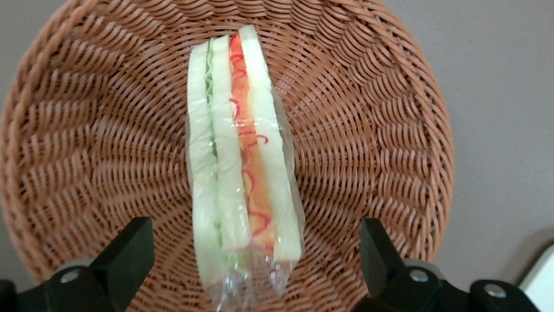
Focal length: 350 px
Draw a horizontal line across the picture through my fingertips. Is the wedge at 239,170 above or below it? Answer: above
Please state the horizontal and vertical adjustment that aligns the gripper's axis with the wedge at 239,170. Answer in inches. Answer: left by 0.4 in, up by 0.9 in
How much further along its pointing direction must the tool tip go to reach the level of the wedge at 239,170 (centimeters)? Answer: 0.9 cm
